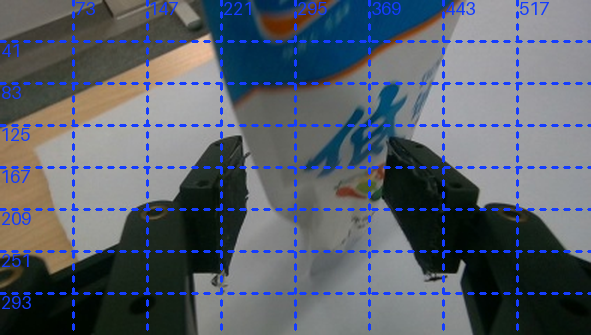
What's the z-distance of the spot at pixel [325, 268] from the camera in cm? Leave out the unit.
18.2
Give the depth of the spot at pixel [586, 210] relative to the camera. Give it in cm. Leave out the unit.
19.9
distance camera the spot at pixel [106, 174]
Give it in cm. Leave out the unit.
21.5
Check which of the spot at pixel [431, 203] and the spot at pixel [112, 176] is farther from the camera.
spot at pixel [112, 176]
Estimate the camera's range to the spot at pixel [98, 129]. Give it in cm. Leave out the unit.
23.4
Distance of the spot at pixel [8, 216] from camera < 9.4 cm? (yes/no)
No.
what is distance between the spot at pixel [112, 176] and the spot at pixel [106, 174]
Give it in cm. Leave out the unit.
0.5
